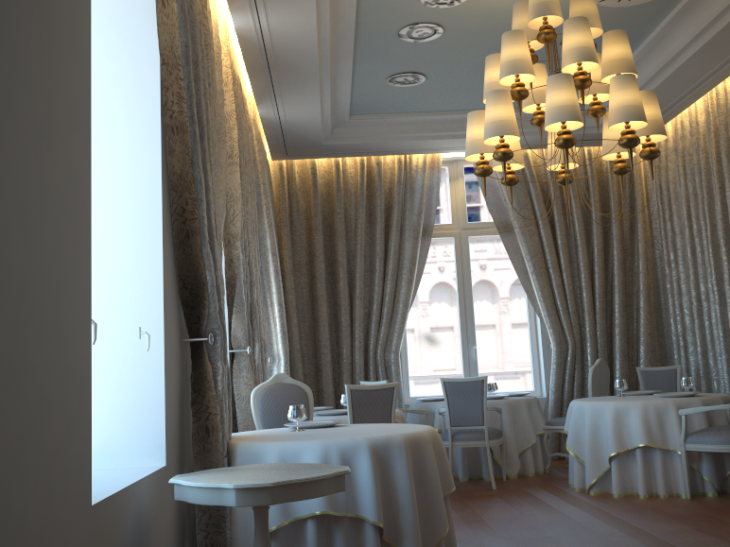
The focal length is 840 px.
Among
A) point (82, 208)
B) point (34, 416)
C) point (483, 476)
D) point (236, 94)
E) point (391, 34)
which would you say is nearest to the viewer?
point (34, 416)

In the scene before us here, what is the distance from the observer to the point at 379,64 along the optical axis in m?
8.55

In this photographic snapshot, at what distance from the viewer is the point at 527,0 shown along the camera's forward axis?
21.4 ft

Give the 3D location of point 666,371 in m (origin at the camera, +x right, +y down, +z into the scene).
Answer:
(3.43, 1.12, 9.68)

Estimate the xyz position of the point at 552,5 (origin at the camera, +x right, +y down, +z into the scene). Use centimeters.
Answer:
(136, -194, 602)

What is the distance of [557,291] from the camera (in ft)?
36.0

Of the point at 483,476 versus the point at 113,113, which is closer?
the point at 113,113

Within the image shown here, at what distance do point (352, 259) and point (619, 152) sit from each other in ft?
17.0

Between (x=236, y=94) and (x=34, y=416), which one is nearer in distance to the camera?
(x=34, y=416)

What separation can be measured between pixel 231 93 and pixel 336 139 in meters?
3.68

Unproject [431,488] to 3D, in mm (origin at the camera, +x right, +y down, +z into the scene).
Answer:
(393, 1273, 5021)

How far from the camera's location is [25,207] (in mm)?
2473

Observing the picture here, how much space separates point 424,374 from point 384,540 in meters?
12.9

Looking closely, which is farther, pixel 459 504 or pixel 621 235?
pixel 621 235

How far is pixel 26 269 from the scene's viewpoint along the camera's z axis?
247cm

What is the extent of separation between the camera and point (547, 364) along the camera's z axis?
1116 cm

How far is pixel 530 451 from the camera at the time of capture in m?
9.29

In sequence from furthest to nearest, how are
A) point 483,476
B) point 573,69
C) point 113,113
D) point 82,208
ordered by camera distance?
1. point 483,476
2. point 573,69
3. point 113,113
4. point 82,208

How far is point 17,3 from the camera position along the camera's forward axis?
246 centimetres

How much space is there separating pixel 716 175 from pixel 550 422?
3.31 m

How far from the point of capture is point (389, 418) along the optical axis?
689cm

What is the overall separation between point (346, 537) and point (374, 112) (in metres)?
6.44

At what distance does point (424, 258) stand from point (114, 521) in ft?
26.6
